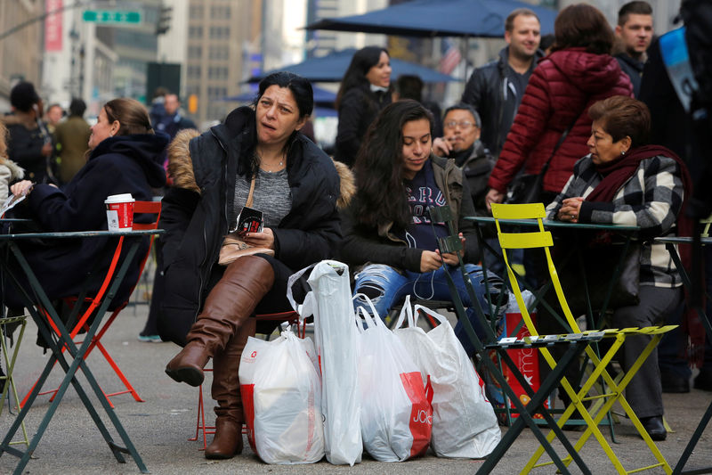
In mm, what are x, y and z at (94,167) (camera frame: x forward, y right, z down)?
(12000, -1382, -372)

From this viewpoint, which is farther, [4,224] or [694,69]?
[4,224]

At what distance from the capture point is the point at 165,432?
35.3ft

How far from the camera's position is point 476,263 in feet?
41.0

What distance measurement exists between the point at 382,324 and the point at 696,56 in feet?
12.0

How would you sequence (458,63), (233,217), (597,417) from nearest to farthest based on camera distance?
(597,417), (233,217), (458,63)

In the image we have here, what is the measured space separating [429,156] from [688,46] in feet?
20.3

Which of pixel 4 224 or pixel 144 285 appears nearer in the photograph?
pixel 4 224

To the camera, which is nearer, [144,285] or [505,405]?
[505,405]

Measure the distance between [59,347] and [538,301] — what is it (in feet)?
7.75

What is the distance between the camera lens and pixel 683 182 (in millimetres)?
11133

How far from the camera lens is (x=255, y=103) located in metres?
10.8

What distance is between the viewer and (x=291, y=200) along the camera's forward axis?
1053 cm

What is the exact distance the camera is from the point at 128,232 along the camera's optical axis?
8984 mm

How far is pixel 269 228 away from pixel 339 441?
1383mm

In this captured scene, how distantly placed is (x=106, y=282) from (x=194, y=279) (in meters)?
0.42

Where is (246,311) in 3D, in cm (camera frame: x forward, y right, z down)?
(950, -46, 31)

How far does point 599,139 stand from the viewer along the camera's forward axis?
37.5 ft

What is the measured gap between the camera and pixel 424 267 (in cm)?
1152

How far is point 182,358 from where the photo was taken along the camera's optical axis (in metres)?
8.80

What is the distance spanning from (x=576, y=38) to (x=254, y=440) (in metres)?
4.89

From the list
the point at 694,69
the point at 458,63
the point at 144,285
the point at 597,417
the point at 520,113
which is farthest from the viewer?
the point at 458,63

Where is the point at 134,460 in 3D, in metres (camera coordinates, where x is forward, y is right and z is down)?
(9.07, -0.88, 0.89)
